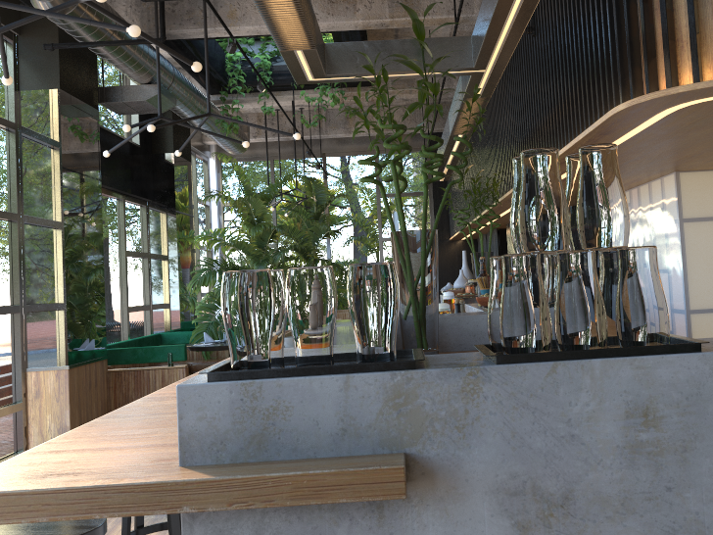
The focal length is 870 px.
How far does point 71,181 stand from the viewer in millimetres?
8225

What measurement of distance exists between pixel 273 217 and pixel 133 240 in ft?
15.9

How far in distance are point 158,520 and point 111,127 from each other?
248 inches

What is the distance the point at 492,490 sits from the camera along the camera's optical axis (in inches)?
64.5

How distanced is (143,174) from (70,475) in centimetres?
1029

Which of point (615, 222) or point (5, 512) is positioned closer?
point (5, 512)

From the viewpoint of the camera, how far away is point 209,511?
1665 mm

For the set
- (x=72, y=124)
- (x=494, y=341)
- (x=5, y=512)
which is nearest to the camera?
(x=5, y=512)

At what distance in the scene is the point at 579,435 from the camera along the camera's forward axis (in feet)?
5.36

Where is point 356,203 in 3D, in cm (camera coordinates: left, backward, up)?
(-1, -1614, 120)

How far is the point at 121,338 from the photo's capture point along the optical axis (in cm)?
1089

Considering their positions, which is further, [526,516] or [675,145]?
[675,145]

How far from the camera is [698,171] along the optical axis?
606 cm

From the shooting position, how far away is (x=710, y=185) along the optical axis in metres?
6.05

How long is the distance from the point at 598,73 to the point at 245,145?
4.27m

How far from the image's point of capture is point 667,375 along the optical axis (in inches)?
64.0

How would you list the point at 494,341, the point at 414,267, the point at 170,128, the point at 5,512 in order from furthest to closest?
the point at 170,128
the point at 414,267
the point at 494,341
the point at 5,512

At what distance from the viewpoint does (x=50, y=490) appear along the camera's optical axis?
1.56 m

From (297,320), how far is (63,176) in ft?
22.4

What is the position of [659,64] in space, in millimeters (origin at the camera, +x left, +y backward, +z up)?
(-1230, -3422, 825)

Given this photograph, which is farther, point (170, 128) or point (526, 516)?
point (170, 128)

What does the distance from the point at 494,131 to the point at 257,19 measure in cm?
264

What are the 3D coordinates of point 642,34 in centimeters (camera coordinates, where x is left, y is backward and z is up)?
(-116, -342, 94)
